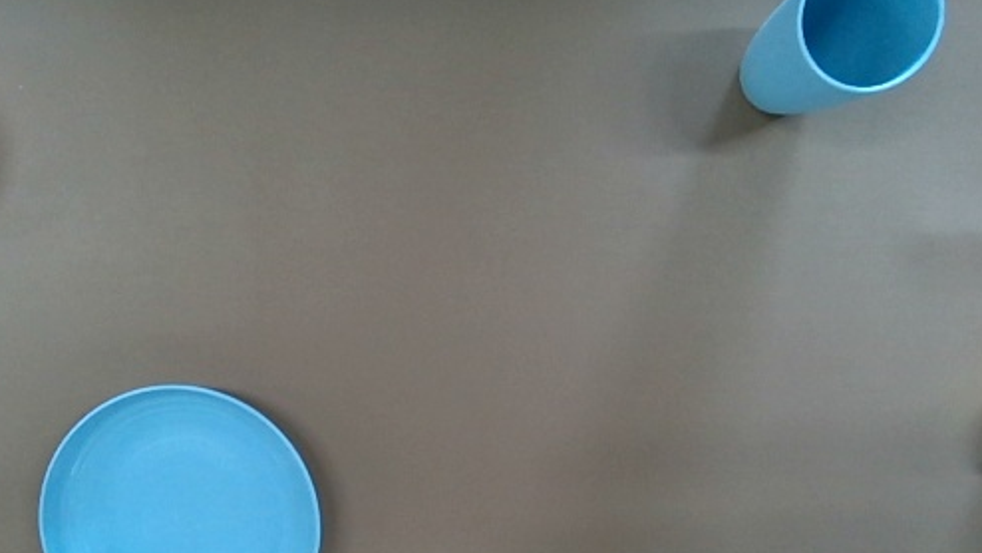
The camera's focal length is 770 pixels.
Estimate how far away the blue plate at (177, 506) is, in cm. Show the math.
Physical size ≈ 19.9 cm
Opposite edges: (40, 523), (319, 523)
Size in pixels = 319 - 40 = 279 px
Distance from the camera = focal length · physical size / size in pixels = 770 · 19.9 / 279 = 54.9 cm
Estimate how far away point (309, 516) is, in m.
0.55
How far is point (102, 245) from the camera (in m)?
0.54
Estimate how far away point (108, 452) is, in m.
0.55
